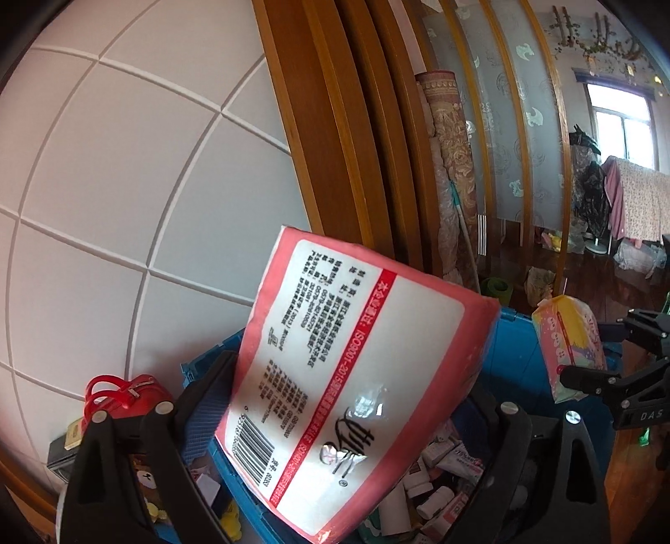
Question: Which is the far one, the spot at column 425, row 331 or the spot at column 527, row 389? Answer in a sentence.
Answer: Between the spot at column 425, row 331 and the spot at column 527, row 389, the object deeper in the scene is the spot at column 527, row 389.

Question: What's the z-distance of the spot at column 245, row 165 from the camera? Answer in a sentence.
Answer: The camera is separated from the spot at column 245, row 165 by 57.3 cm.

Question: Which is closer to where the photo was taken from, the spot at column 402, row 356 or the spot at column 430, row 121? Answer in a sentence.
Answer: The spot at column 402, row 356 and the spot at column 430, row 121 differ in depth, and the closer of them is the spot at column 402, row 356.

Question: Give me the depth of the spot at column 351, row 443. Answer in a sentence.
Answer: From the lens, the spot at column 351, row 443 is about 6.8 cm away.

Question: The spot at column 351, row 443 from the spot at column 425, row 331, distance? Answer in a sentence.
Answer: Measured in 3D, the distance from the spot at column 351, row 443 to the spot at column 425, row 331 is 4.1 cm.

Question: How far do you reckon the spot at column 402, row 356 is from the spot at column 527, row 389? Answer in a sentence.
Answer: As the crow flies, the spot at column 402, row 356 to the spot at column 527, row 389 is 40.5 cm.

Question: Tell me the distance between the spot at column 192, row 95 and the spot at column 430, row 121. Answer in a sentence.
Answer: Going straight from the spot at column 192, row 95 to the spot at column 430, row 121 covers 81.6 cm.

Question: Compute the depth of the spot at column 192, row 95 in camera coordinates. Answer in a sentence.
Answer: The spot at column 192, row 95 sits 42.5 cm from the camera.

